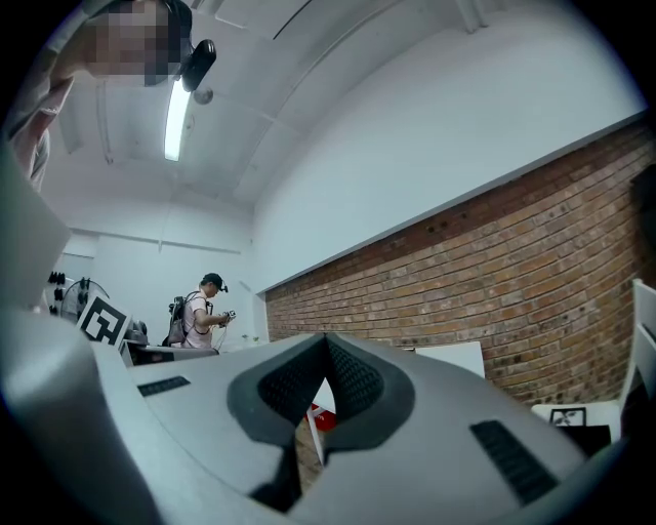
the point at <422, 155>/the point at <251, 190> farther from lens ... the point at <251, 190>
camera range to the point at <280, 152> ... 187.8 centimeters
depth reading for the point at <357, 150> ... 100.6 centimeters
the point at <442, 256> compared to the point at <320, 263>, nearer ... the point at <442, 256>
the point at <423, 256> depth value ... 78.0 centimeters
